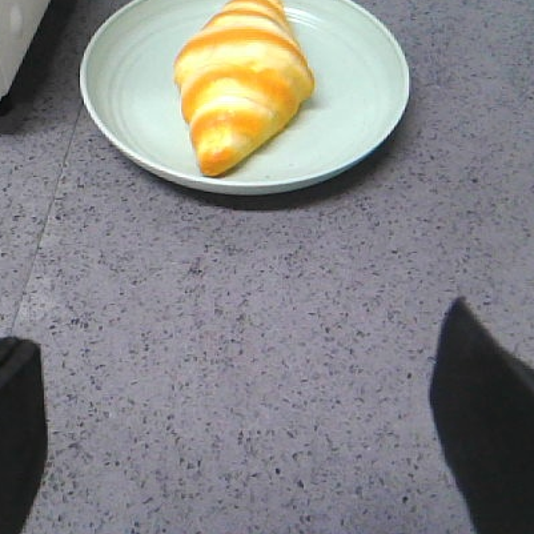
Input: Alignment to the bread, two components please: lateral and vertical.
Output: That's 0.3 inches right and 0.2 inches up.
Input: I need the distance from the fingertips to the plate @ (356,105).
Output: Distance is 12.3 inches.
Input: How far does the hand have to reach forward to get level with the bread?
Output: The bread: 10.5 inches.
